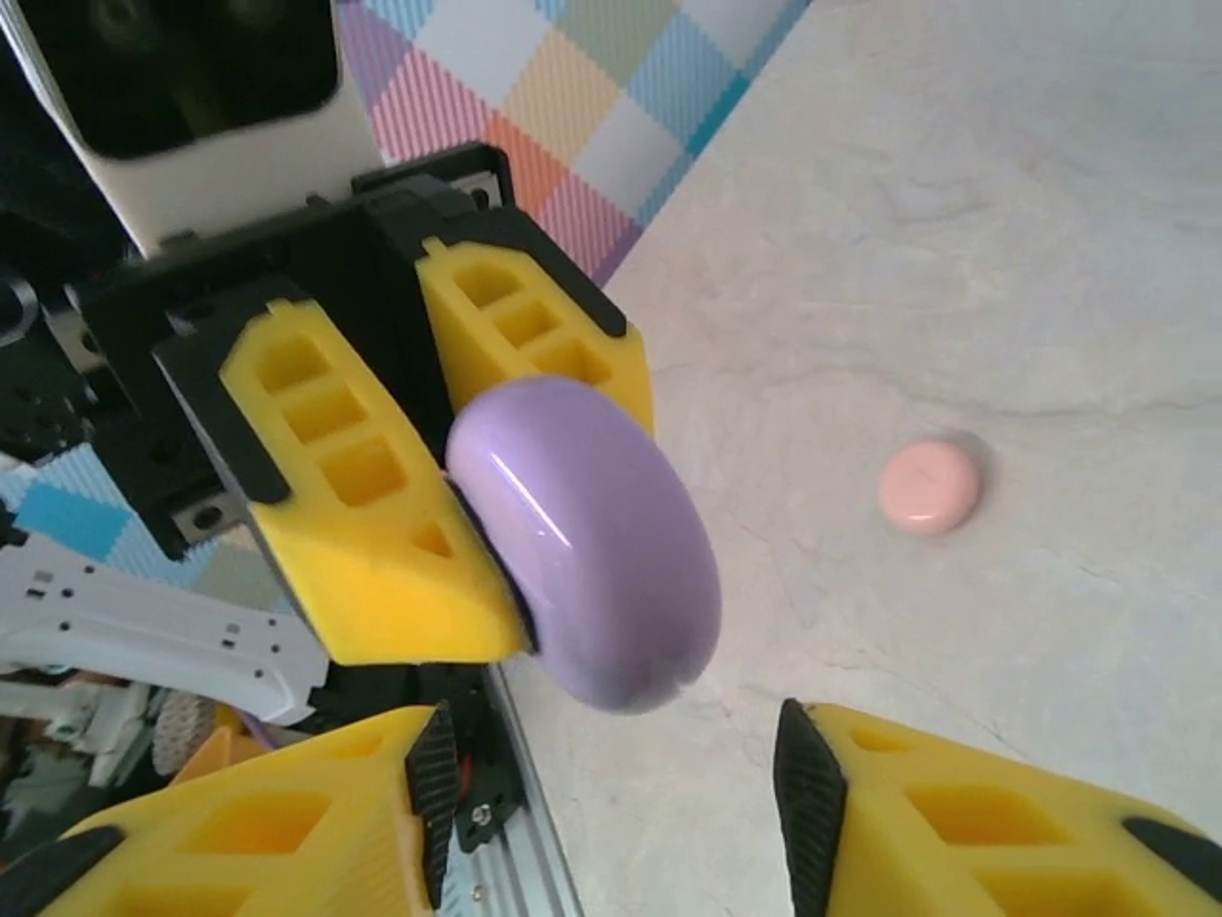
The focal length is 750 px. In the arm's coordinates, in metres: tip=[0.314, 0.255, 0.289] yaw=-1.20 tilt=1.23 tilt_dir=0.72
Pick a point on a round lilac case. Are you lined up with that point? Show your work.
Round lilac case: pixel (587, 514)
Spot straight below the gripper: (1186, 907)
Gap right in the image ≈ 0.010 m, after correcting for the viewing angle (in raw pixels, the point is left of the landing spot)
Gap up in the image ≈ 0.023 m
Image right, in the arm's axes = (cos(yaw), sin(yaw)) = (cos(-1.20), sin(-1.20)) = (0.362, -0.932)
Image up, in the arm's axes = (-sin(yaw), cos(yaw)) = (0.932, 0.362)
Move = gap right × image right + gap up × image up = 0.010 × (0.362, -0.932) + 0.023 × (0.932, 0.362) = (0.025, -0.001) m
Target = tip + move = (0.314, 0.255) + (0.025, -0.001) = (0.339, 0.254) m
Distance to move = √(0.025² + (-0.001)²) = 0.025 m
Lined up (within 0.02 m)? 0.025 ≥ 0.02, so no
